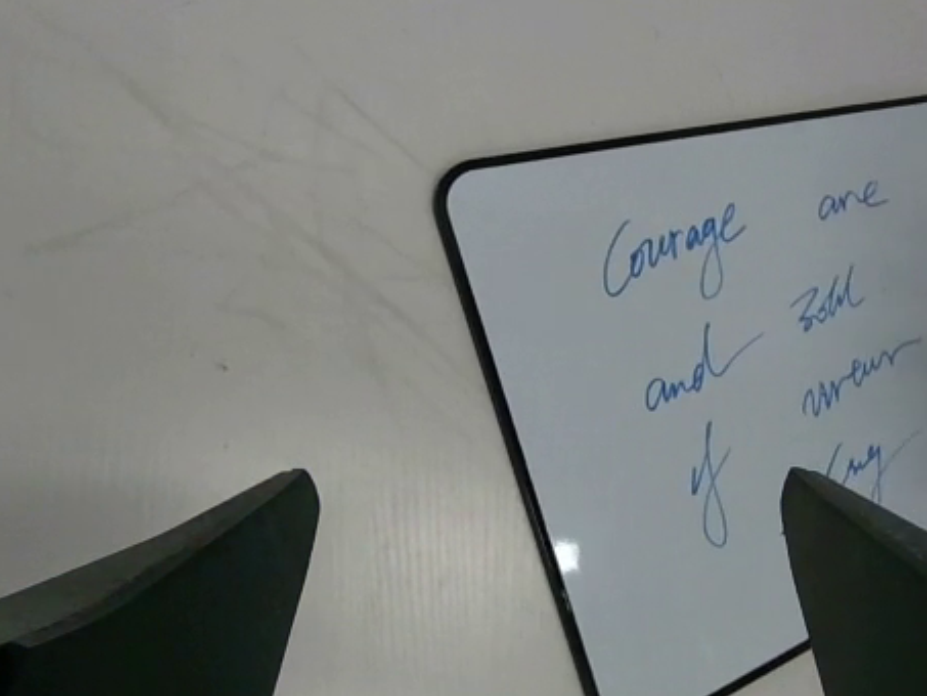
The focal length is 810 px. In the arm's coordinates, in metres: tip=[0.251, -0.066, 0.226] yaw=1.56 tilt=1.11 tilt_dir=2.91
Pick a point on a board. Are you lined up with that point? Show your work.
Board: pixel (721, 308)
Spot straight below the gripper: (343, 513)
Error right in the picture ≈ 0.206 m
Error up in the picture ≈ 0.118 m
Picture right, in the arm's axes = (cos(yaw), sin(yaw)) = (cos(1.56), sin(1.56)) = (0.011, 1.000)
Picture up, in the arm's axes = (-sin(yaw), cos(yaw)) = (-1.000, 0.011)
Move = error right × picture right + error up × picture up = 0.206 × (0.011, 1.000) + 0.118 × (-1.000, 0.011) = (-0.116, 0.207) m
Goal = tip + move = (0.251, -0.066) + (-0.116, 0.207) = (0.135, 0.141) m
Distance to move = √((-0.116)² + 0.207²) = 0.237 m
Lined up (within 0.02 m)? 0.237 ≥ 0.02, so no
